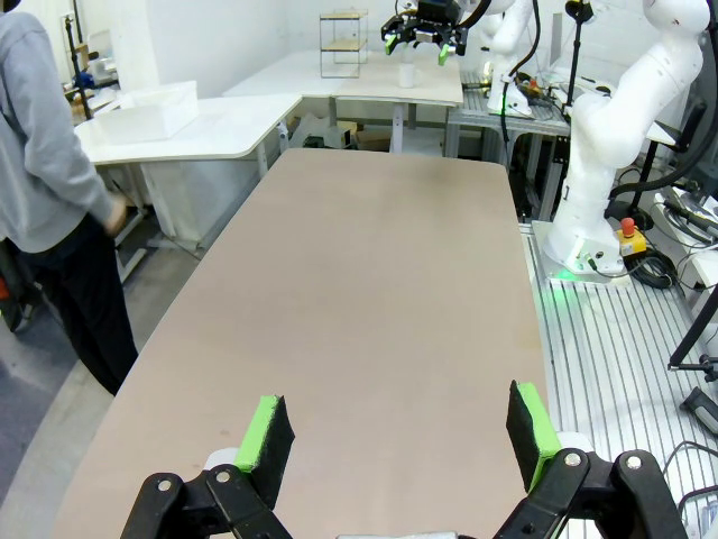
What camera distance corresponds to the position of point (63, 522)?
0.346 m

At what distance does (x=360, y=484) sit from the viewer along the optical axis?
0.425 metres

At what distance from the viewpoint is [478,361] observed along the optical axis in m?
0.554

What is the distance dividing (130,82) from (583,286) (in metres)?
2.111

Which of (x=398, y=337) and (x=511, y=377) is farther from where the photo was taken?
(x=398, y=337)

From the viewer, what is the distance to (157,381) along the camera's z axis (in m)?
0.529

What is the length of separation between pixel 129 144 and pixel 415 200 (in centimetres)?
111.8

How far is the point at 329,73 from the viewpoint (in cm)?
214.9

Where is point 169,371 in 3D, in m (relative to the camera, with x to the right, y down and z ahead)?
(-0.282, 0.137, 0.542)

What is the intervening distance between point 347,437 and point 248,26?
9.421 feet

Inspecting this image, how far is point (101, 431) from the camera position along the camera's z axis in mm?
456

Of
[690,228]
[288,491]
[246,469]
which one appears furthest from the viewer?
[690,228]

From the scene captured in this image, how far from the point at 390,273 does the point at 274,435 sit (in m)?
0.591

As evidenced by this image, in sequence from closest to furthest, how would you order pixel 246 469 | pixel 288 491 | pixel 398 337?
pixel 246 469 < pixel 288 491 < pixel 398 337

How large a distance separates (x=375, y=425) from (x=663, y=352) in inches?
26.51

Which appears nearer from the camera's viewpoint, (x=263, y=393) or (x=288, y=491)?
(x=288, y=491)

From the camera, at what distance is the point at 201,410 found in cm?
49.7

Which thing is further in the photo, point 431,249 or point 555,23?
point 555,23

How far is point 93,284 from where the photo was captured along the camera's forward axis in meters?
0.958

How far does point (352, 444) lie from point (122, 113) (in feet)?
4.662

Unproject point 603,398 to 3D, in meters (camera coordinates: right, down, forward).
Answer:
(0.446, 0.223, 0.642)

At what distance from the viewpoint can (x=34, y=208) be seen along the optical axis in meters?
0.713

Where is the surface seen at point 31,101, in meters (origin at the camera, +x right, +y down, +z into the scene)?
(-0.666, -0.355, 0.567)
